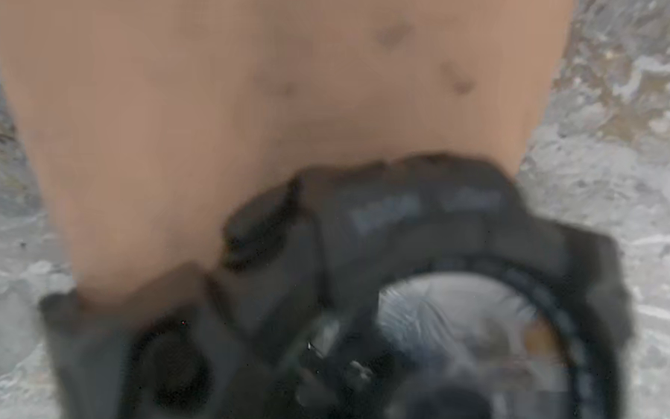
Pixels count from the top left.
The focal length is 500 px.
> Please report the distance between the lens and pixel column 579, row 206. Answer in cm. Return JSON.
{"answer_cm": 10.4}
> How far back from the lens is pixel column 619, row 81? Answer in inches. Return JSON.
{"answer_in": 4.0}
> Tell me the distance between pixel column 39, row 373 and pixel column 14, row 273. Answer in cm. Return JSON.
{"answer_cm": 2.2}
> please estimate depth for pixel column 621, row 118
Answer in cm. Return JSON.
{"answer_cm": 10.2}
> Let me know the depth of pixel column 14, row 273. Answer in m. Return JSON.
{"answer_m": 0.109}
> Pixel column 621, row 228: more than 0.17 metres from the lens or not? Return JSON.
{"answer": false}
